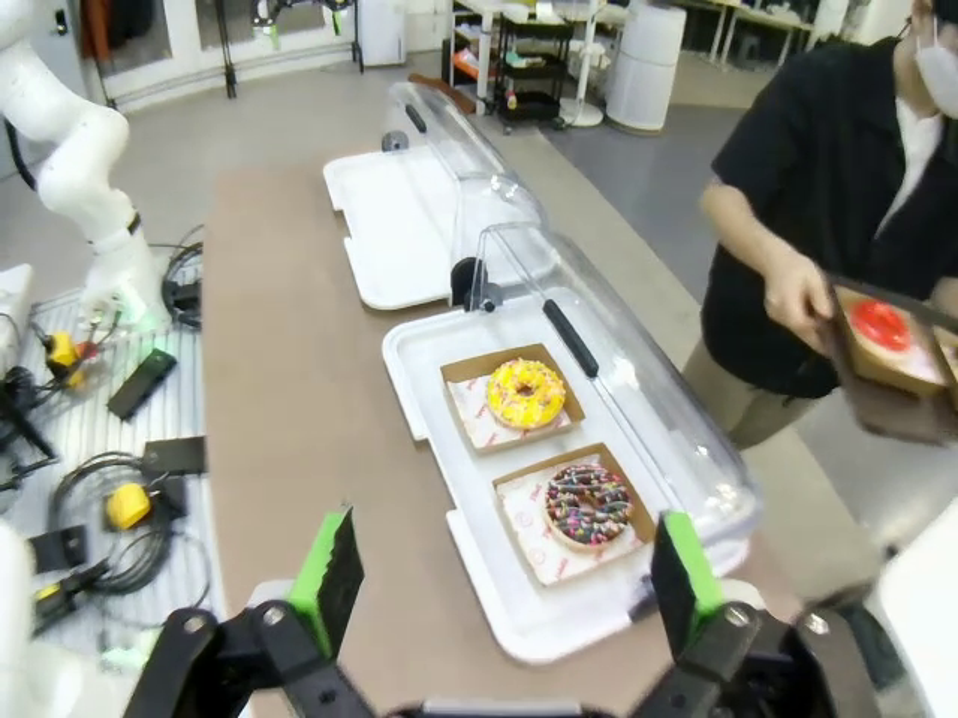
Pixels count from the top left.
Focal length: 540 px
Question: Judging by the image, how wide do you think the chocolate donut at (587, 500) is? Tell me briefly.
Answer: Around 93 mm across.

Question: Hey, which is nearer the camera, the chocolate donut at (587, 500) or the cardboard tray at (476, 367)? Tell me briefly.
Answer: The chocolate donut, it seems.

